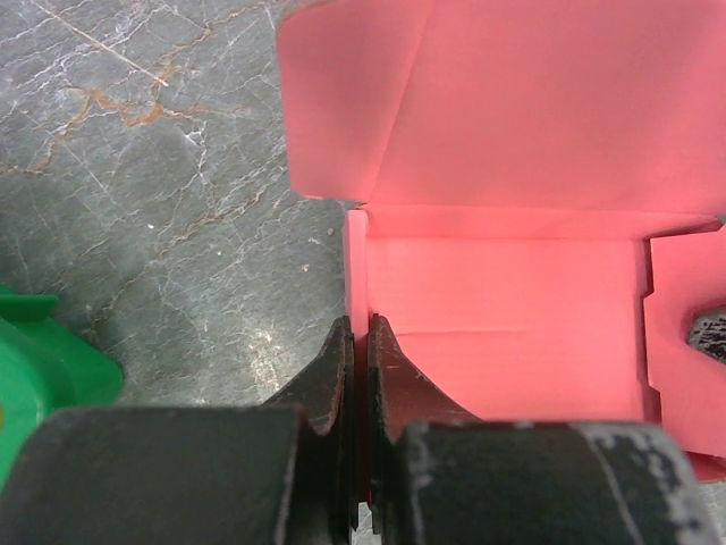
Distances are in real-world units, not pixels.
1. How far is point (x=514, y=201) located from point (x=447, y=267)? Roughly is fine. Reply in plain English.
The straight-line distance between point (x=514, y=201) and point (x=447, y=267) is 35 mm.
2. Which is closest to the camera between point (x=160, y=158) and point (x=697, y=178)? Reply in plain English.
Between point (x=160, y=158) and point (x=697, y=178), the one that comes first in depth is point (x=697, y=178).
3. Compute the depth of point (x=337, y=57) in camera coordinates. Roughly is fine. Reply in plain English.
The camera is separated from point (x=337, y=57) by 75 mm.
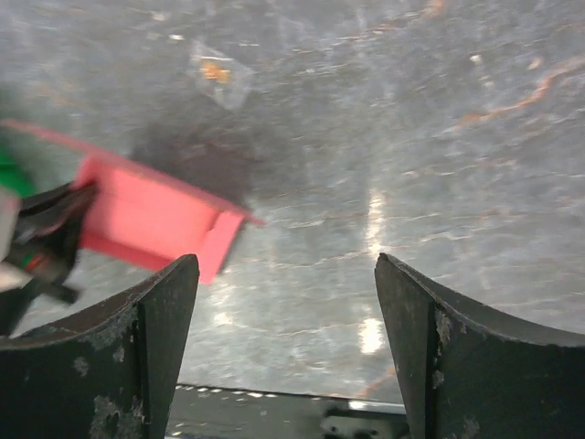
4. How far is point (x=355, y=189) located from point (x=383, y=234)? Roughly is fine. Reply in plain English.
The straight-line distance between point (x=355, y=189) and point (x=383, y=234) is 49 mm.
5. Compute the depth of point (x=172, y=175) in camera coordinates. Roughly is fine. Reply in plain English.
The camera is separated from point (x=172, y=175) by 350 mm.
